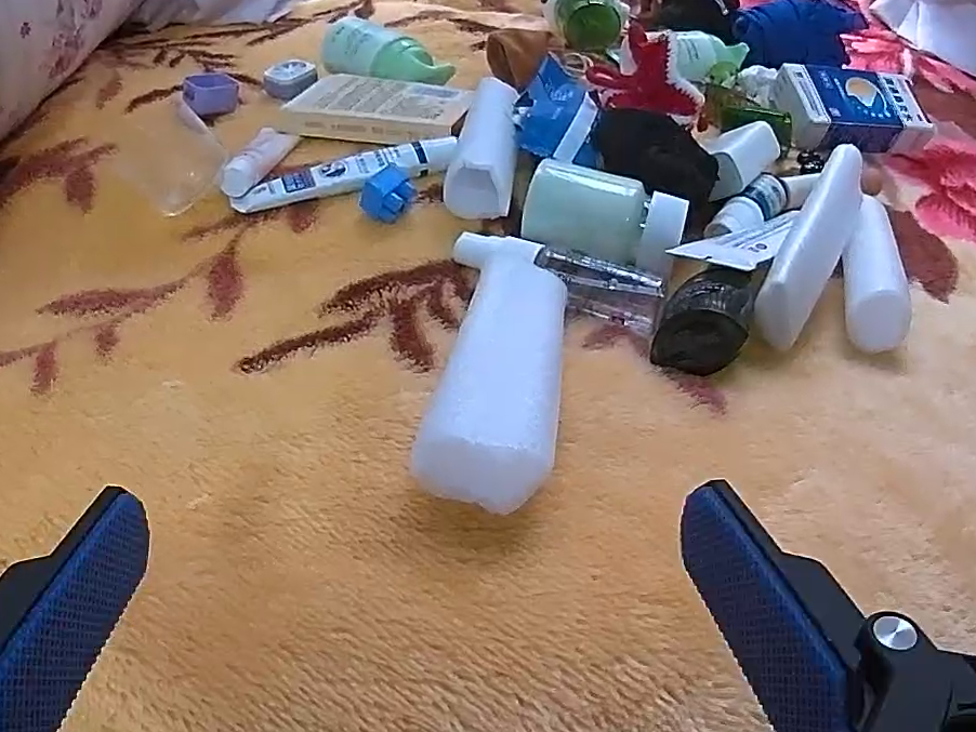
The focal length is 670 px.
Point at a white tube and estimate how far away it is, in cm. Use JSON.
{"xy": [488, 436], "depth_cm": 16.0}
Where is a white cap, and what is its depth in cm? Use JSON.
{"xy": [662, 230], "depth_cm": 26.0}
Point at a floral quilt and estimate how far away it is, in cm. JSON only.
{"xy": [368, 708], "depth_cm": 12.8}
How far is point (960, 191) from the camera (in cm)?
33.2
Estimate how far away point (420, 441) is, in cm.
16.5
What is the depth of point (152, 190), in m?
0.33
